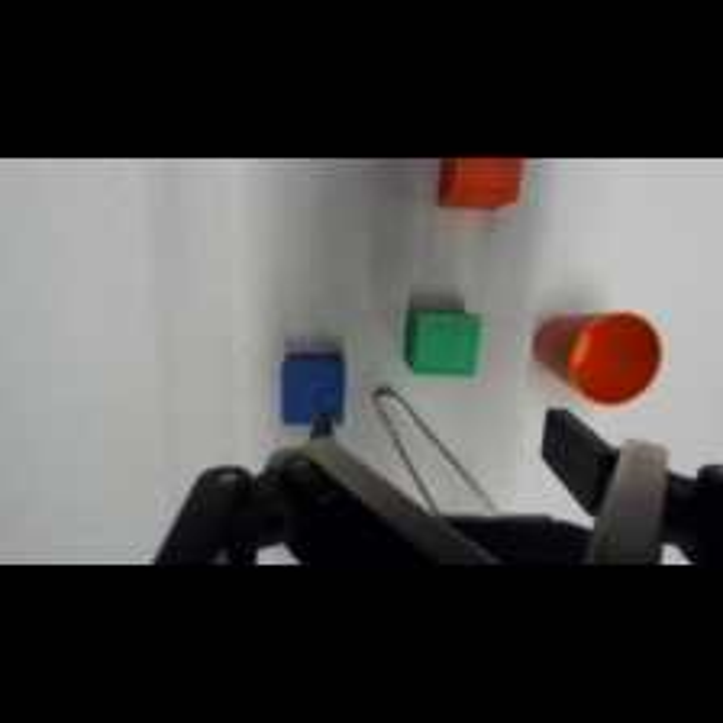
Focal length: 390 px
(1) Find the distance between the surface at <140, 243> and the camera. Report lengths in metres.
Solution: Maybe 0.35 m.
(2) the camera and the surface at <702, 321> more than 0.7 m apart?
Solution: no
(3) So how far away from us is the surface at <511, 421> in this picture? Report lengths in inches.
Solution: Maybe 16 in.
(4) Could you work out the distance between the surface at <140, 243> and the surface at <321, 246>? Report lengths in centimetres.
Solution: Best guess: 16 cm.
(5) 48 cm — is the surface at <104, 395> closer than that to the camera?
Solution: yes
